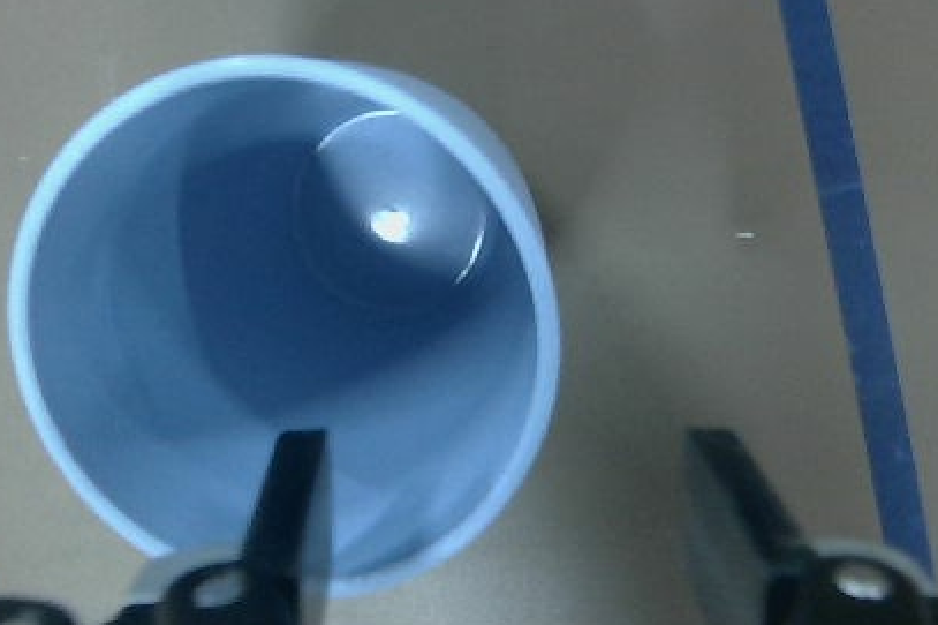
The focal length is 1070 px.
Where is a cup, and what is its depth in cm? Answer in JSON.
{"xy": [277, 243], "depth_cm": 23.5}
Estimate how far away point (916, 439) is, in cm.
23.1
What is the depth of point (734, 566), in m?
0.124
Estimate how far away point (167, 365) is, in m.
0.192
